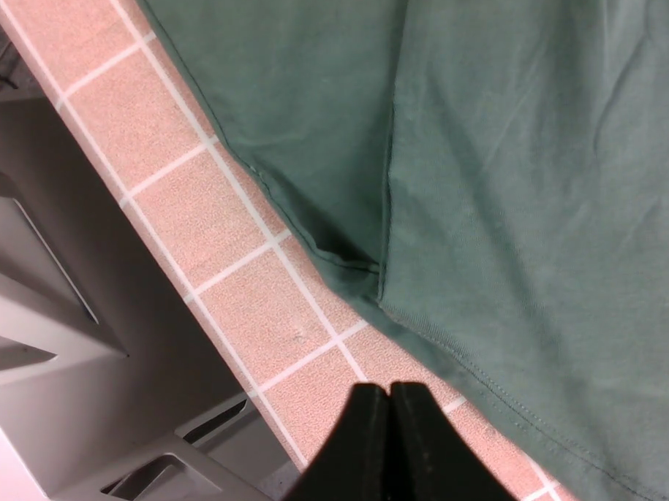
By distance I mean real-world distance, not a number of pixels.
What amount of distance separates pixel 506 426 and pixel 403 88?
0.145 metres

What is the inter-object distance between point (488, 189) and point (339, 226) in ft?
0.204

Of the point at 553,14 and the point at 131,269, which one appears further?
the point at 131,269

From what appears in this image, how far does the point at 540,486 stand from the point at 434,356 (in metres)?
0.070

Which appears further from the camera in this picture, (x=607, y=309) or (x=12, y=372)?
(x=12, y=372)

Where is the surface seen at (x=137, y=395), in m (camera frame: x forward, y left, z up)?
(0.498, 0.145, -0.107)

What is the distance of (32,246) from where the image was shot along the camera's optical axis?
1.573ft

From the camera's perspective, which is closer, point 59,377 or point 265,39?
point 265,39

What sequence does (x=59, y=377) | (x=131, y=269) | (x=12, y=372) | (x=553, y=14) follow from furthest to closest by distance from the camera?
(x=131, y=269)
(x=59, y=377)
(x=12, y=372)
(x=553, y=14)

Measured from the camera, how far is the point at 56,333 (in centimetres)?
38.6

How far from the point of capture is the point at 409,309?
27.0cm

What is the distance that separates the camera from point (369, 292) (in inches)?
10.71

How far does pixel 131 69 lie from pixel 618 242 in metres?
0.211

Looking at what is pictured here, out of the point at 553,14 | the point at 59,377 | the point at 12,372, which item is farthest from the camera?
the point at 59,377

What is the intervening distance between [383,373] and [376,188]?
0.077 metres

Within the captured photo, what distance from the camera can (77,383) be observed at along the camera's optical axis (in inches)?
18.11

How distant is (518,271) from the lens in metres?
0.265

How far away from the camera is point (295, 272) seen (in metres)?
0.278

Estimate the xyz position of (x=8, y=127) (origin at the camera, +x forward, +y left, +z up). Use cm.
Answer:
(55.8, 26.5, 10.0)

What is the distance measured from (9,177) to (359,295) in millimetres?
364

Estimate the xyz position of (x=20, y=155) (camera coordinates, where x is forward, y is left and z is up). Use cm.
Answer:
(54.8, 25.1, 7.6)

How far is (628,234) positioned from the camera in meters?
0.260

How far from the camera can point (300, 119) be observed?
27.3 centimetres
